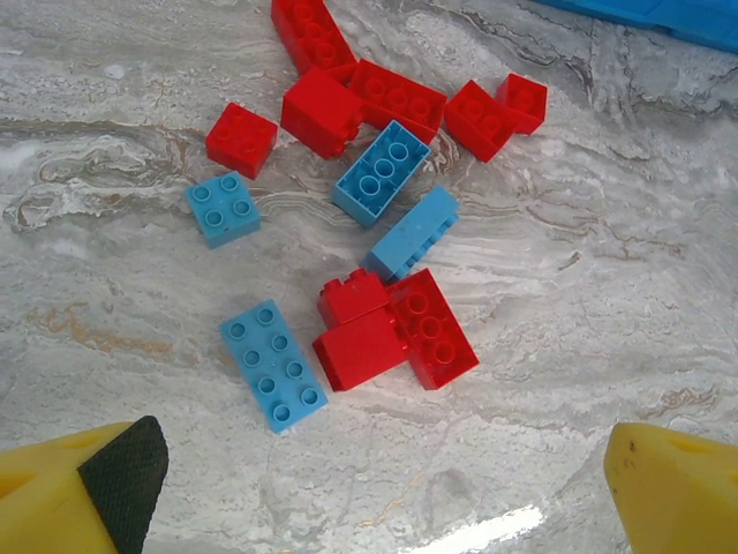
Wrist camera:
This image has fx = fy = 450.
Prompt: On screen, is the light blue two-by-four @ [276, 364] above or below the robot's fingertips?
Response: above

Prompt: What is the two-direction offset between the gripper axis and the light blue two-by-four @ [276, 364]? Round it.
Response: left by 5 cm; down by 7 cm

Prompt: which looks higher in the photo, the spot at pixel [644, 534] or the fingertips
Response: the fingertips

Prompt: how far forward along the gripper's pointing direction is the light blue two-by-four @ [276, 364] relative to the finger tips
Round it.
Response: about 12 cm

